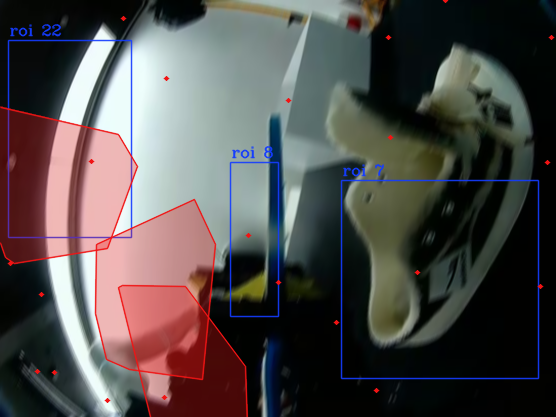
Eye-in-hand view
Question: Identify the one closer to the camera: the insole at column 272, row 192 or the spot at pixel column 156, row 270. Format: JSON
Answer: {"value": "insole at column 272, row 192"}

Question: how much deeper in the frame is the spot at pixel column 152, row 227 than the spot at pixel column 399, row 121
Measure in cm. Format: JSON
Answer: {"value_cm": 141.1}

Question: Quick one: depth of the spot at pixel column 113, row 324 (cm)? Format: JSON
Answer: {"value_cm": 151.5}

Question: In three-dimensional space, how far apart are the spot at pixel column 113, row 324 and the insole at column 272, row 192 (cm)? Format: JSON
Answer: {"value_cm": 252.2}

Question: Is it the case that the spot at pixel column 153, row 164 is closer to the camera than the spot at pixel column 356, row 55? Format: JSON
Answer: {"value": false}

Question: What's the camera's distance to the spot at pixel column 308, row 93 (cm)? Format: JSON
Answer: {"value_cm": 32.6}

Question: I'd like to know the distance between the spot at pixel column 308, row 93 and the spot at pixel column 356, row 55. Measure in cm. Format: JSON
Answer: {"value_cm": 15.2}

